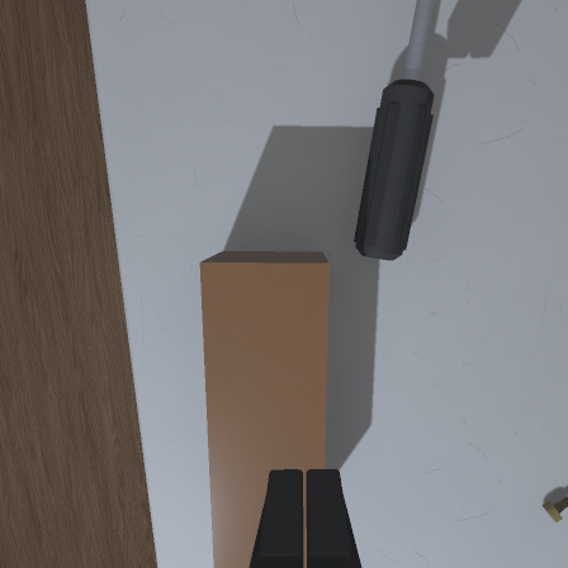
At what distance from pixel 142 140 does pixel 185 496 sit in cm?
17.4

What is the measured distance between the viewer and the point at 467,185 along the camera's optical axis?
0.183 m

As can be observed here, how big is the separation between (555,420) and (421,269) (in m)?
0.105

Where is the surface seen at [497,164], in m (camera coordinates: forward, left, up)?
(0.181, -0.093, 0.052)

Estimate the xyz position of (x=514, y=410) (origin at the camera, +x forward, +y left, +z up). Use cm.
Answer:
(20.0, -11.5, -6.3)

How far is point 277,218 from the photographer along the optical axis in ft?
0.620

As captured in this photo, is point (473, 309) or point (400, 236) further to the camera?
point (473, 309)

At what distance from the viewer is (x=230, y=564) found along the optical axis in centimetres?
16.7

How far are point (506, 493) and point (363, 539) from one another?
79 millimetres

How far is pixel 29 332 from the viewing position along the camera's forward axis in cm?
112.9

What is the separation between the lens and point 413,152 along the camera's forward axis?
0.162 m

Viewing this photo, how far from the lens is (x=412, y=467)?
20.7 cm

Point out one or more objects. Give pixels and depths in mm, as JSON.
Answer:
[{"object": "block", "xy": [261, 384], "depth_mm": 154}, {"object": "screwdriver", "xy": [400, 140], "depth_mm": 162}]

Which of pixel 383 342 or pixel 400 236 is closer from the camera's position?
pixel 400 236

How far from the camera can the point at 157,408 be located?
0.206 meters

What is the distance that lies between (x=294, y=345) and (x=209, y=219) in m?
0.074

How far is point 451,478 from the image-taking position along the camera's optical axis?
0.207m
